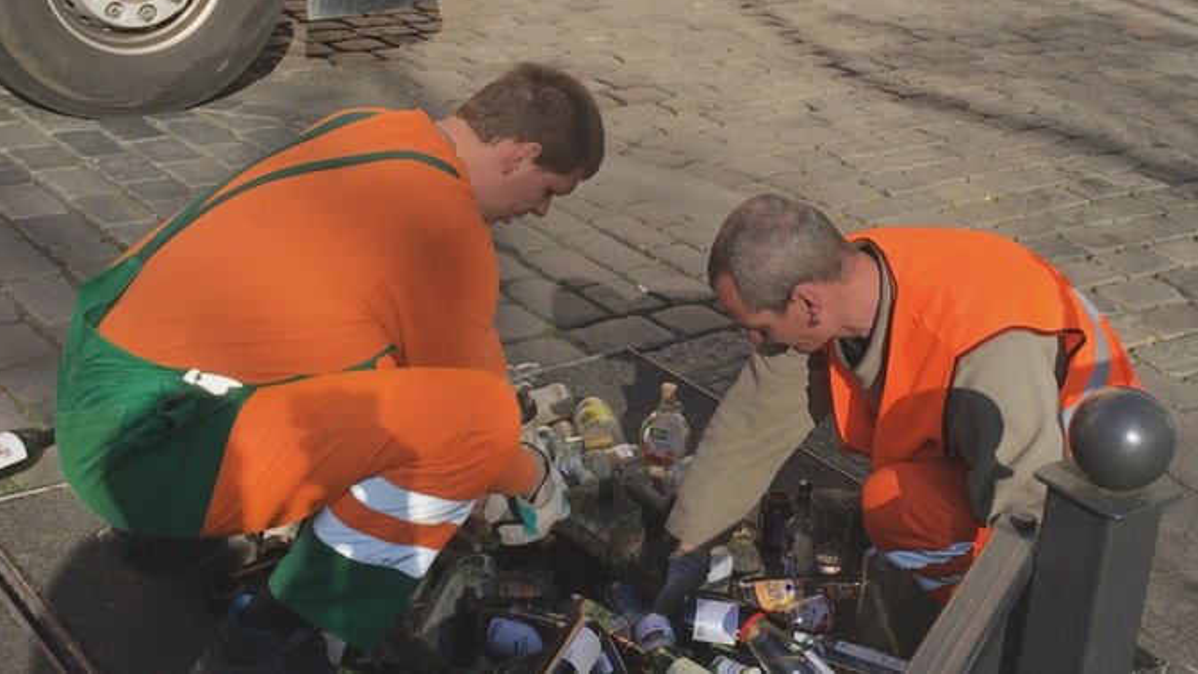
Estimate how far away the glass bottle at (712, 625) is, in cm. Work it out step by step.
Opposite edges: (684, 618), (744, 618)
Physical size ≈ 12.2 cm
Size in the image = 744 - 684 = 60 px
Focal length ≈ 1750 px
Depth = focal length · physical size / size in the image = 1750 · 12.2 / 60 = 355.8 cm
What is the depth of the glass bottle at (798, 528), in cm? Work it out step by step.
Opposite edges: (803, 478), (799, 578)
Physical size ≈ 23.0 cm
Size in the image = √((803 - 799)² + (578 - 478)²) = 100 px
Depth = focal length · physical size / size in the image = 1750 · 23.0 / 100 = 402.5 cm
